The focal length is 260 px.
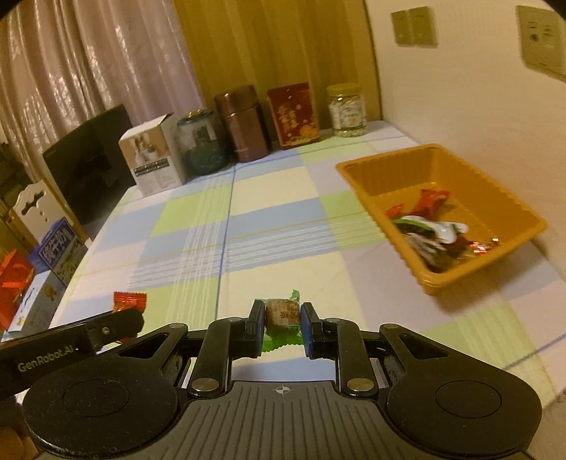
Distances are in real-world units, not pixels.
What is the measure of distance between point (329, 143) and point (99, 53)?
157.8 centimetres

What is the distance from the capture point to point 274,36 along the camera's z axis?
1.795 feet

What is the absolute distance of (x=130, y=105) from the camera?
4.254 ft

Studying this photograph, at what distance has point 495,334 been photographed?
0.664 ft

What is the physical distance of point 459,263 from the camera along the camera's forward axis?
0.272m

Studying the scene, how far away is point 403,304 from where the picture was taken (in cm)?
26.9

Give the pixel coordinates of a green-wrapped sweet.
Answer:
(282,315)

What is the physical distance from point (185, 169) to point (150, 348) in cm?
68.5

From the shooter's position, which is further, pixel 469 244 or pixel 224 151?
pixel 224 151

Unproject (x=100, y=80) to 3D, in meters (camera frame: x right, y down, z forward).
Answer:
(-1.124, -1.014, 1.110)

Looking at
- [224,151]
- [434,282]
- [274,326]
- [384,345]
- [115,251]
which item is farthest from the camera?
[224,151]

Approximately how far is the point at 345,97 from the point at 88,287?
29.02 inches

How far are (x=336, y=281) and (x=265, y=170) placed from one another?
1.251ft

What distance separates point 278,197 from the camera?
0.501 metres

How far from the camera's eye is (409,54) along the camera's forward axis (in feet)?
1.434

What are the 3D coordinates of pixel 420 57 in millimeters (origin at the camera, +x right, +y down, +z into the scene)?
(296, -400, 405)

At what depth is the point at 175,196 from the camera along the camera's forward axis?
24.59 inches

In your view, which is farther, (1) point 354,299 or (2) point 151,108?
(2) point 151,108
